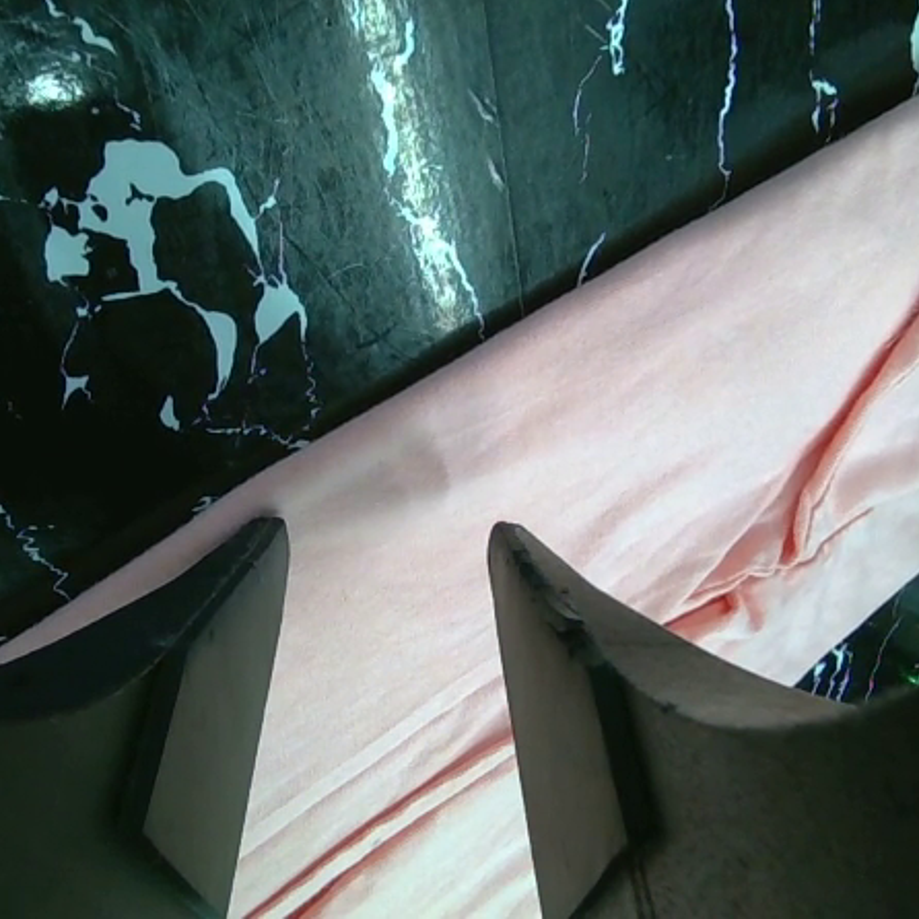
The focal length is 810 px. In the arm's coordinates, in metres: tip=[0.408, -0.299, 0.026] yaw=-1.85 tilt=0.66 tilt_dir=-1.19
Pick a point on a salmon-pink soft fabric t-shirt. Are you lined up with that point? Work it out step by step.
Salmon-pink soft fabric t-shirt: at (751, 425)
Where the gripper would land, going straight down: (355, 512)
Gap right in the picture ~ 0.112 m
Gap up in the picture ~ -0.007 m, ignoring height (the point only appears above the landing spot because of the viewpoint)
Picture right, in the arm's axes = (cos(yaw), sin(yaw)) = (cos(-1.85), sin(-1.85)) = (-0.276, -0.961)
Picture up, in the arm's axes = (-sin(yaw), cos(yaw)) = (0.961, -0.276)
Move = gap right * picture right + gap up * picture up = 0.112 * (-0.276, -0.961) + (-0.007) * (0.961, -0.276) = (-0.038, -0.106) m
Goal = tip + move = (0.408, -0.299) + (-0.038, -0.106) = (0.370, -0.405) m
Length of the move = sqrt((-0.038)**2 + (-0.106)**2) = 0.113 m
Lined up (within 0.02 m)? 0.113 >= 0.02, so no
